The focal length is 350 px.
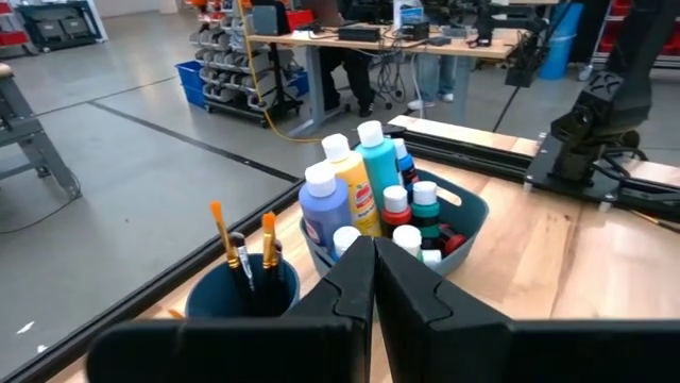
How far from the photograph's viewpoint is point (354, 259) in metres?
0.086

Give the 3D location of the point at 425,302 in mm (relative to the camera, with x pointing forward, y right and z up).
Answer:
(64, 16, -20)

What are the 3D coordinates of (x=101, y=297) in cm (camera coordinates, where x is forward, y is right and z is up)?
(153.1, -108.5, -46.2)

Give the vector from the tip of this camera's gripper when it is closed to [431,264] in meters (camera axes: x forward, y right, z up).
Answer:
(0.276, 0.090, -0.059)

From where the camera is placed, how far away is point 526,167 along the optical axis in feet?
1.979

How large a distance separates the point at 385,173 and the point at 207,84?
10.976 feet

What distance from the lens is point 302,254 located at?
0.474 m

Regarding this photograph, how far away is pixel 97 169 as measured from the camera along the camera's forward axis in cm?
254.2

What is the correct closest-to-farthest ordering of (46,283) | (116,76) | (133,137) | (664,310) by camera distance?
(664,310) < (46,283) < (133,137) < (116,76)

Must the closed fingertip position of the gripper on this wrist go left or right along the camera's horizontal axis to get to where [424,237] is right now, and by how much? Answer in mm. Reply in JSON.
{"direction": "right", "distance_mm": 87}

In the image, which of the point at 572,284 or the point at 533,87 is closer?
the point at 572,284

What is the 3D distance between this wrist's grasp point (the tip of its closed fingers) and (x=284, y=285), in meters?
0.208

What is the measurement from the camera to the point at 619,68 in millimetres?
436

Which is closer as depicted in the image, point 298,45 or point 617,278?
point 617,278

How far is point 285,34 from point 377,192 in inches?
92.51

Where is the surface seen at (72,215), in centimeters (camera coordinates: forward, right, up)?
(207.2, -164.4, -12.7)

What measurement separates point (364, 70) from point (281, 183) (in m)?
1.237

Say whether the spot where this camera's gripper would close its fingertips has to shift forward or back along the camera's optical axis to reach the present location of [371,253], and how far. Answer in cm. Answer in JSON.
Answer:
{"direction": "back", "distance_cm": 1.9}

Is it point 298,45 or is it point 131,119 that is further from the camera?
point 131,119

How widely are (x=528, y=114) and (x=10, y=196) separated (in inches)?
154.08

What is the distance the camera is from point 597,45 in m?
3.416

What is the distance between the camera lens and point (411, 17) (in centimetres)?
209.0

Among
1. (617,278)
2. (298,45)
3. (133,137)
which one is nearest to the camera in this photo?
(617,278)

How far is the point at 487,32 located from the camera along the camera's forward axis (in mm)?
1754

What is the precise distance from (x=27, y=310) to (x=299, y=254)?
1736mm

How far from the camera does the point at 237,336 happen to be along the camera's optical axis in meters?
0.035

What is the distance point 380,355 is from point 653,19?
1.607 feet
